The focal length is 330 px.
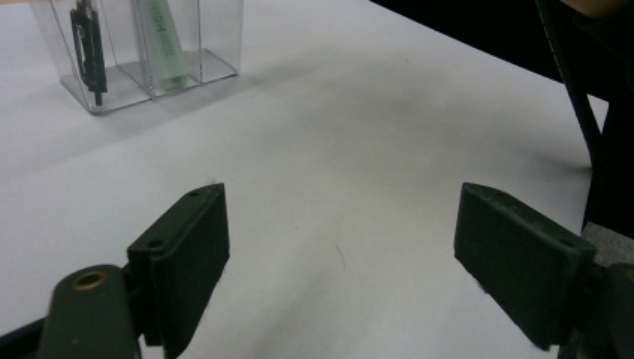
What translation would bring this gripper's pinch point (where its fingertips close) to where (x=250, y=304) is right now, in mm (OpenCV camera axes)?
(-41, 51, 39)

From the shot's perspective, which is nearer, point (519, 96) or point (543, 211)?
point (543, 211)

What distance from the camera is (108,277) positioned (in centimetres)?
6.2

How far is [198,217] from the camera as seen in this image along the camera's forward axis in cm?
7.7

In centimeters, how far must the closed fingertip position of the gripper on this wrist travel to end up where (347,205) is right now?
9.7

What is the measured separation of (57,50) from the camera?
20.7 cm

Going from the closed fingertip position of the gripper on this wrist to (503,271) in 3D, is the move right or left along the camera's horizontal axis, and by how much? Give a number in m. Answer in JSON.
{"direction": "right", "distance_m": 0.037}

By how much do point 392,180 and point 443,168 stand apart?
5.3 centimetres

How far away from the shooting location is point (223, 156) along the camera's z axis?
218 millimetres

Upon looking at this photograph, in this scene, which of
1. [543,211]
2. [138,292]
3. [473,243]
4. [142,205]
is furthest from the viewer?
[543,211]

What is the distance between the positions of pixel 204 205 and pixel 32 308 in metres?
0.11

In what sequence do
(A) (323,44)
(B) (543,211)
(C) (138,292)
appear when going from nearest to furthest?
1. (C) (138,292)
2. (B) (543,211)
3. (A) (323,44)

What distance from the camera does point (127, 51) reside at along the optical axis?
209mm

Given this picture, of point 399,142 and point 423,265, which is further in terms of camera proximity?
point 399,142

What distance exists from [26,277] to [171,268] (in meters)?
0.13

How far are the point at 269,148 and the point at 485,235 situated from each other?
0.562 ft

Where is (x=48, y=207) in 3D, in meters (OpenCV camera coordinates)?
(-0.138, 0.014, 0.165)

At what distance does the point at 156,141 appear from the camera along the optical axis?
21.6 centimetres

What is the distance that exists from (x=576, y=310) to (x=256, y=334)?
0.12 meters

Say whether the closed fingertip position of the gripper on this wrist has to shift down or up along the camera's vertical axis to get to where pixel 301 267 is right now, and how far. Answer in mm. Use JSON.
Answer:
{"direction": "down", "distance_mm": 39}

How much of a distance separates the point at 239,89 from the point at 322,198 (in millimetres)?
136

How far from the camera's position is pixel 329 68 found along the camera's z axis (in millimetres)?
347

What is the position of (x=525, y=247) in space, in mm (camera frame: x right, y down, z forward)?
(48, 16, 74)

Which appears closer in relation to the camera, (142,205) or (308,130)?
(142,205)

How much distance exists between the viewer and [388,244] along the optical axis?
0.638 feet

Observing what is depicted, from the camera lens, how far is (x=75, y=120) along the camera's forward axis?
0.21 m

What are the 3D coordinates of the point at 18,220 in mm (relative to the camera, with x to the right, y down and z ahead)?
(-145, 20, 157)
